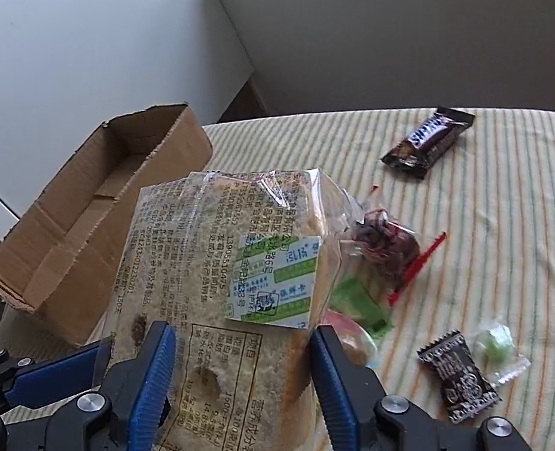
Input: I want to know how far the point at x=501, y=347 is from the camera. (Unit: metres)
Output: Roughly 0.170 metres.
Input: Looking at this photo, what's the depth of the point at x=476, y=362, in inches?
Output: Somewhere near 6.8 inches.
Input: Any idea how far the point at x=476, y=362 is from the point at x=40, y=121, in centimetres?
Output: I'd say 52.6 centimetres.
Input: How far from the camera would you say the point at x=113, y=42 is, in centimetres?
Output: The depth is 49.1 centimetres.
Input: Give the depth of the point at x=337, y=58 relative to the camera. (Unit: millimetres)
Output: 737 millimetres or so.
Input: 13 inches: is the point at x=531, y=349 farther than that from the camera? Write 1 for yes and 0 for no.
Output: 0
